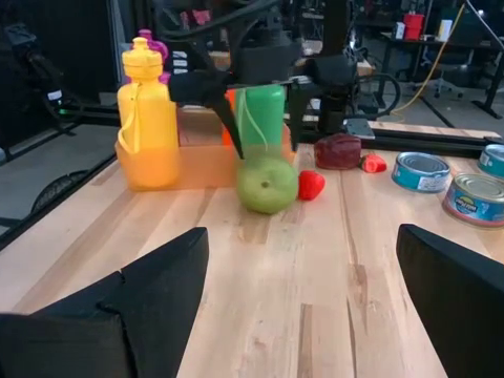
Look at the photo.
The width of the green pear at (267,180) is 7.4 cm.
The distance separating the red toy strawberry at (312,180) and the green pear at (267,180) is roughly 9.0 cm.
